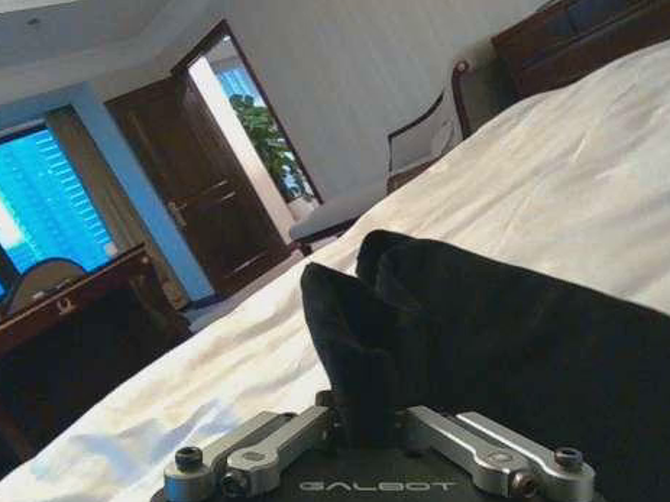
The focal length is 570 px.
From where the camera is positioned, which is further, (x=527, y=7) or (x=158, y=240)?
(x=158, y=240)

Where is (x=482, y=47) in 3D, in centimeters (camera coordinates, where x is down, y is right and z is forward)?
(-104.6, 75.7, 293.9)

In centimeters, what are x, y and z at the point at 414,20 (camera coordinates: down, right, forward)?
(-145.2, 50.2, 362.0)

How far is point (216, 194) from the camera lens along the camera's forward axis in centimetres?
491.8

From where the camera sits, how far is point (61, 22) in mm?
3833

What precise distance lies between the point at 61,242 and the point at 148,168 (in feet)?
2.996

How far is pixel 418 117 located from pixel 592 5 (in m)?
1.417

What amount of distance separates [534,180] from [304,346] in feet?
1.235

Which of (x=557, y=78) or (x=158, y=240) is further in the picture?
(x=158, y=240)

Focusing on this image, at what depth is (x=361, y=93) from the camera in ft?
13.376

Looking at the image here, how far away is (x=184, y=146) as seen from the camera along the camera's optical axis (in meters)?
4.814

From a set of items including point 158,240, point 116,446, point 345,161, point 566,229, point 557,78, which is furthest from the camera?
point 158,240

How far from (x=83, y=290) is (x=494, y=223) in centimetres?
267.7

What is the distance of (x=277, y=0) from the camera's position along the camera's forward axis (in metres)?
4.128

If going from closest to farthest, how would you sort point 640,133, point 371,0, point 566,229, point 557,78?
1. point 566,229
2. point 640,133
3. point 557,78
4. point 371,0

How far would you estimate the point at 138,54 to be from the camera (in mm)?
4760

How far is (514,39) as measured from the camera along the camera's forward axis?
2.888 metres

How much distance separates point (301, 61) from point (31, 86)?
1.988 m

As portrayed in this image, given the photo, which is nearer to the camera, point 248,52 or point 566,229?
point 566,229

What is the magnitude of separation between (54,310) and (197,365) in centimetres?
237.6

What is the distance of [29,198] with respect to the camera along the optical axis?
444.8 centimetres

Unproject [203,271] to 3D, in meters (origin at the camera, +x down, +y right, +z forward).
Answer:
(0.172, -1.097, 4.713)

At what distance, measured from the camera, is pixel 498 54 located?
117.00 inches
